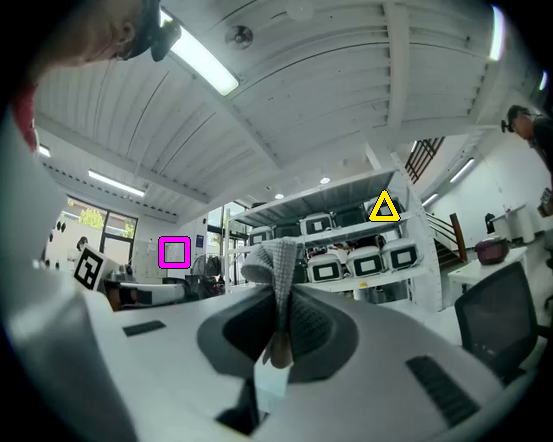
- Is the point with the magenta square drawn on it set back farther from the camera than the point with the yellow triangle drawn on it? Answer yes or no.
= Yes.
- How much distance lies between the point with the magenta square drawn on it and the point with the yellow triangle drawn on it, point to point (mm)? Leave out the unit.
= 4796
